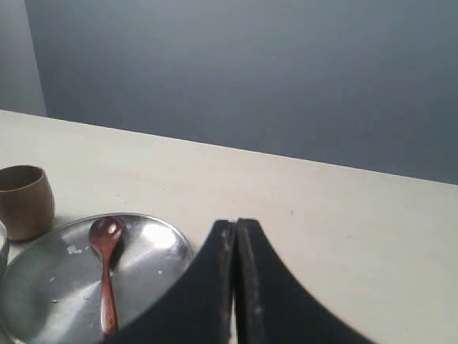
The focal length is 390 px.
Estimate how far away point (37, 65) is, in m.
1.089
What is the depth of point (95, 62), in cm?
102.4
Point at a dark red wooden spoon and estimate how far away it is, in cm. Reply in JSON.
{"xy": [106, 229], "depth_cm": 48.5}
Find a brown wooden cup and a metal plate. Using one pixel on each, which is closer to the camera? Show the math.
Brown wooden cup: at (20, 195), depth ≈ 46.2 cm
Metal plate: at (48, 299), depth ≈ 40.7 cm
Comparison: 40.7 < 46.2
Closer: metal plate
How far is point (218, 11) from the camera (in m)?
0.879
